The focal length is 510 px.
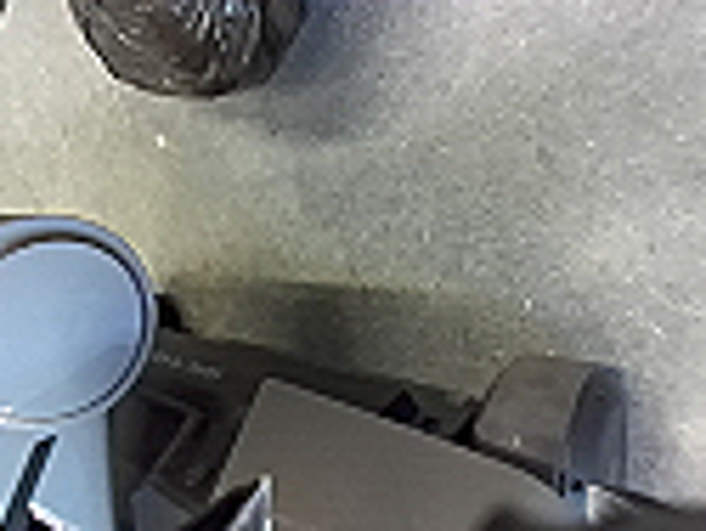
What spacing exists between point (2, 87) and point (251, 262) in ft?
2.187

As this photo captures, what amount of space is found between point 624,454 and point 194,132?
53.7 centimetres

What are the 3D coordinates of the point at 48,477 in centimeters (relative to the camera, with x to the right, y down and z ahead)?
(-17.7, 12.3, 29.8)

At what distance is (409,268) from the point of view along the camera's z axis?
18.17 inches

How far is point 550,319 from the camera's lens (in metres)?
0.391

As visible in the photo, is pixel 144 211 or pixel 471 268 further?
pixel 144 211

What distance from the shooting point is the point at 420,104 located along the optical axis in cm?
41.4

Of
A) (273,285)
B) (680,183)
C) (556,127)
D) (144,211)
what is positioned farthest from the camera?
(144,211)

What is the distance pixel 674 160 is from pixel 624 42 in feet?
0.266

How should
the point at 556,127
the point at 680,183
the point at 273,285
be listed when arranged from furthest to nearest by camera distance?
the point at 273,285, the point at 556,127, the point at 680,183

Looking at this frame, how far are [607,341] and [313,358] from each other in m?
0.312

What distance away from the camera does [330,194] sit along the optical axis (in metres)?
0.499

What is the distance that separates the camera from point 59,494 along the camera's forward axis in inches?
11.97

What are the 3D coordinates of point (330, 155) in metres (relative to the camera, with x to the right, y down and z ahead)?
(-0.021, -0.105, 0.486)

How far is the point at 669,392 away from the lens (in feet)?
1.153

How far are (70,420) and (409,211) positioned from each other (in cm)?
29.4

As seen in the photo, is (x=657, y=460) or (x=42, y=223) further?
(x=657, y=460)

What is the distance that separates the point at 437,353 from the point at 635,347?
0.540 feet

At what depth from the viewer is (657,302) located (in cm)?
34.2

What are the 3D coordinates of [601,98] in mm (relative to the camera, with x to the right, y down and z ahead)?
(163, -110, 333)

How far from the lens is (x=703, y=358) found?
1.094 ft

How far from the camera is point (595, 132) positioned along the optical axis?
1.113 feet

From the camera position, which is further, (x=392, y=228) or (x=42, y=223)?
(x=392, y=228)
